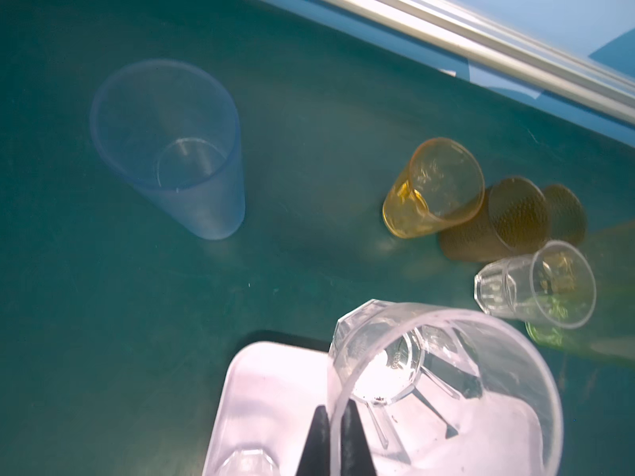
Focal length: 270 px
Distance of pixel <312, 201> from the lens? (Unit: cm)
32.5cm.
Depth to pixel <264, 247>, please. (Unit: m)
0.302m.
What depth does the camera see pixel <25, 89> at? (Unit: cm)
30.2cm.
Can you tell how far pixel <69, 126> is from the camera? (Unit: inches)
11.8in.
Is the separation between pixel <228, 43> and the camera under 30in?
Yes.
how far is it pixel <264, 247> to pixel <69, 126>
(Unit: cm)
22.8cm.
